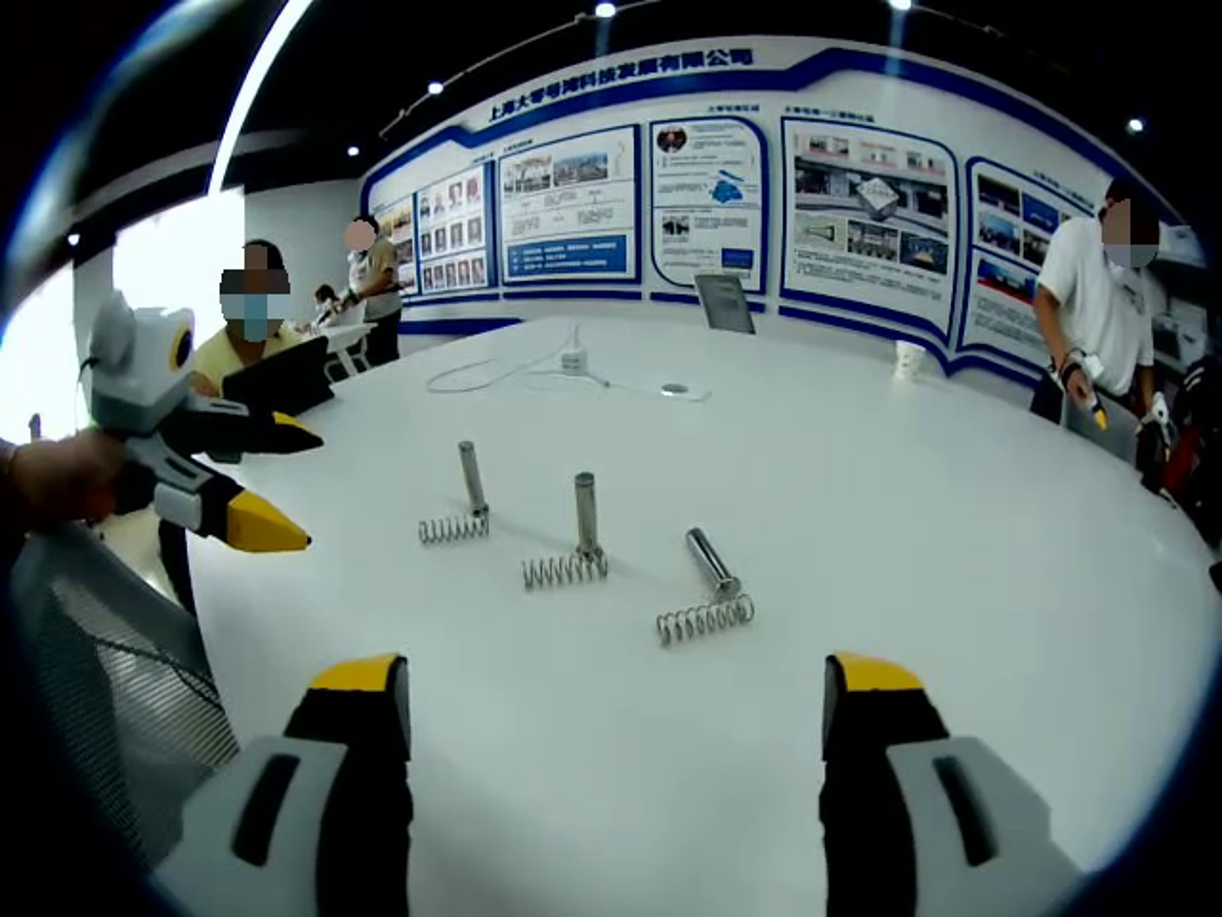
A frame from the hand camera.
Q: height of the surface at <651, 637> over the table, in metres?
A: About 0.000 m.
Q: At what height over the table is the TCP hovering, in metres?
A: About 0.057 m.
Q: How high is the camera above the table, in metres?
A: About 0.173 m.
